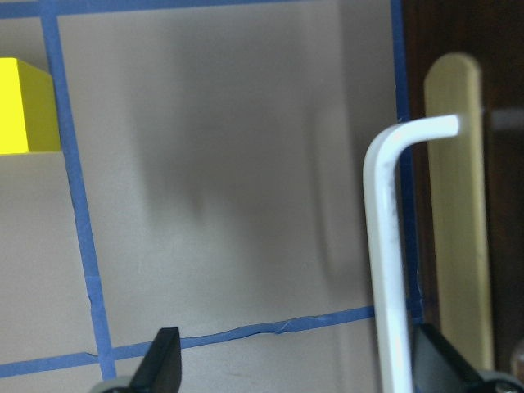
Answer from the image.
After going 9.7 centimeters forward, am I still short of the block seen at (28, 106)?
nope
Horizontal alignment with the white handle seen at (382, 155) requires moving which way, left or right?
right
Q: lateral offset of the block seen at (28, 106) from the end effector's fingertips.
left by 14.6 centimeters
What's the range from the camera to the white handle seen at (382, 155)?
12.9 centimeters
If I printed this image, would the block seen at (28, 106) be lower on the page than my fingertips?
nope
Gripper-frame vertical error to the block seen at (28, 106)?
up by 10.2 centimeters
